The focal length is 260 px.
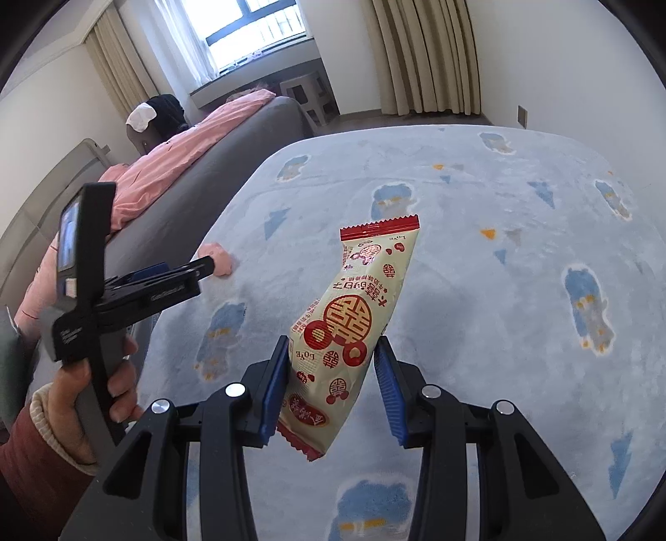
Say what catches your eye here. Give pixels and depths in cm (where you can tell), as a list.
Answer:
- cream snack wrapper (354, 321): 10.5 cm
- pig (219, 258)

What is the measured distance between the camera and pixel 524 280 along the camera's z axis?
0.171 meters

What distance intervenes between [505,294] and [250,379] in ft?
0.622

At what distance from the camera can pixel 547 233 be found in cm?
18.7

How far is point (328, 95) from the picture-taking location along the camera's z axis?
174.7cm

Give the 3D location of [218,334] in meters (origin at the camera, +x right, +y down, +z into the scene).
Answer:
(-0.112, 0.055, 0.227)

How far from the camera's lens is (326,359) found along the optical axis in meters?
0.098

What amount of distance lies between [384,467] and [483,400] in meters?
0.077

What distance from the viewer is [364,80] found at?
1425mm

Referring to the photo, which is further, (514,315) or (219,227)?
(219,227)

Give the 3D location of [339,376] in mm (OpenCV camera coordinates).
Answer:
(2, 40, 98)

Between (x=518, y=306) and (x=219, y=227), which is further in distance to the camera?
(x=219, y=227)

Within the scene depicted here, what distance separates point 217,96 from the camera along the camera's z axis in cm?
182.0

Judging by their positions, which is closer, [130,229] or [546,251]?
[546,251]

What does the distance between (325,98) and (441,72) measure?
3.268 ft

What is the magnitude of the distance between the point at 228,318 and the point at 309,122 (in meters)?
1.031

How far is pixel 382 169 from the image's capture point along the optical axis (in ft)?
1.054

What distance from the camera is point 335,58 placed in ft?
4.306
